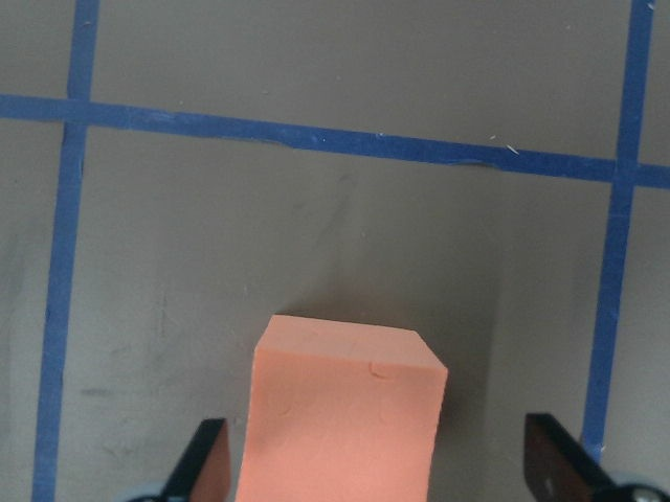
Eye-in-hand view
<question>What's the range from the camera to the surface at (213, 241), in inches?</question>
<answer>Depth: 8.1 in.</answer>
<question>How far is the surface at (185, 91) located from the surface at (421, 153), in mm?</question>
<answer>Somewhere around 102 mm.</answer>
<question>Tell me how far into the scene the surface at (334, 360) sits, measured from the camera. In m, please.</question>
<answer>The camera is 0.154 m from the surface at (334, 360).</answer>
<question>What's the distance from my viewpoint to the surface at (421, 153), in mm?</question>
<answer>206 mm, roughly.</answer>
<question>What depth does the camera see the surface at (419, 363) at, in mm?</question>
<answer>Maybe 157 mm.</answer>
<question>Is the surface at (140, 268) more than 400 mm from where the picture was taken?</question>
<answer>no</answer>
